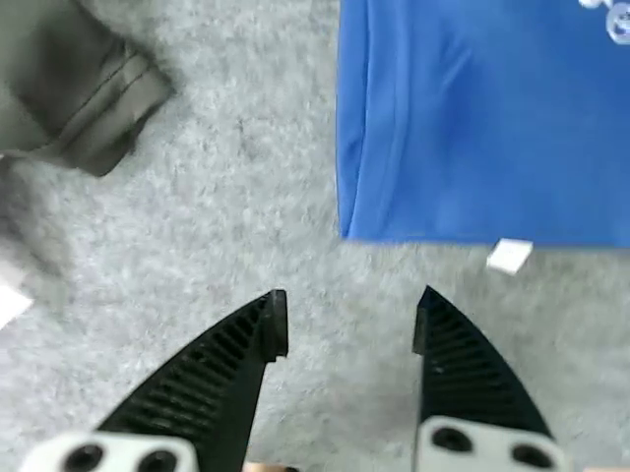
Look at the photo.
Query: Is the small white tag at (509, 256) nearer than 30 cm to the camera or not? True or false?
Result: True.
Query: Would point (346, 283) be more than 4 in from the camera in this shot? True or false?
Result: True.
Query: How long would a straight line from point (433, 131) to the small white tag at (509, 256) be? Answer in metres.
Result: 0.071 m.
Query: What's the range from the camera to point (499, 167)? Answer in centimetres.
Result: 18.0 cm.
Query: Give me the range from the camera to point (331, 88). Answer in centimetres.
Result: 17.7 cm.
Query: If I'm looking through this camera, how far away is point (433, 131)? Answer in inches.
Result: 6.7 in.
